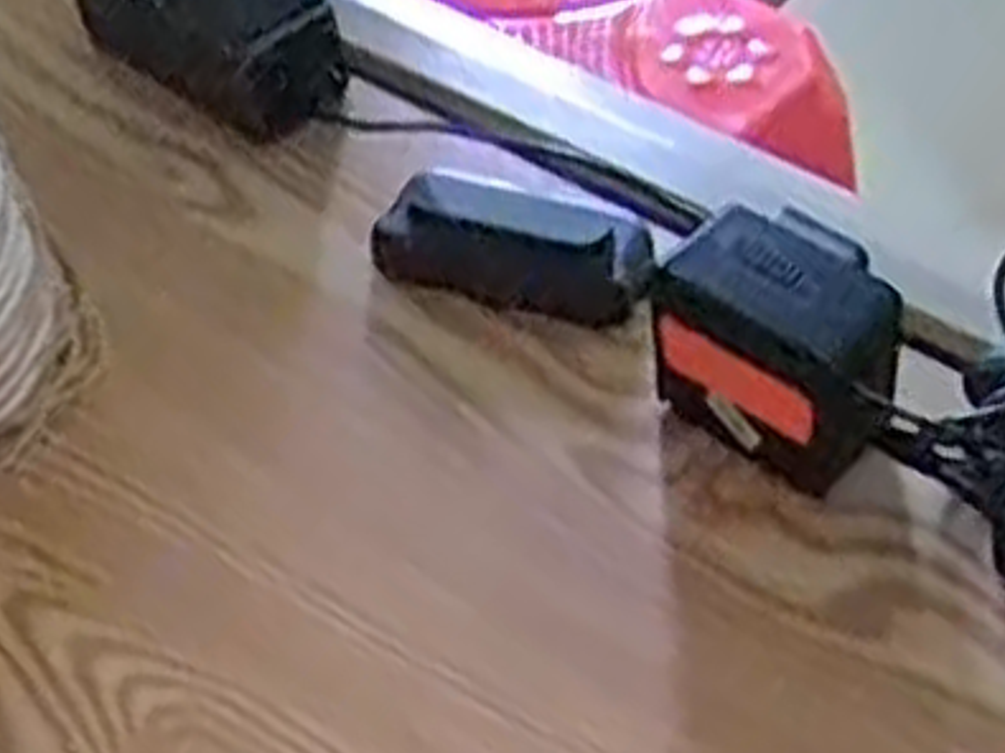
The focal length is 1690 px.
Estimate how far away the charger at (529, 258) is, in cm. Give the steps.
Endpoints: (373, 223), (647, 288)
True span ≈ 11.0 cm
Apparent span = sqrt((647 - 373)^2 + (288 - 223)^2) = 282 px
Distance = focal length * true span / apparent span = 1690 * 11.0 / 282 = 65.9 cm
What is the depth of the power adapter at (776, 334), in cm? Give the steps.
Endpoints: (659, 264), (892, 407)
True span ≈ 9.6 cm
Apparent span = sqrt((892 - 659)^2 + (407 - 264)^2) = 273 px
Distance = focal length * true span / apparent span = 1690 * 9.6 / 273 = 59.4 cm
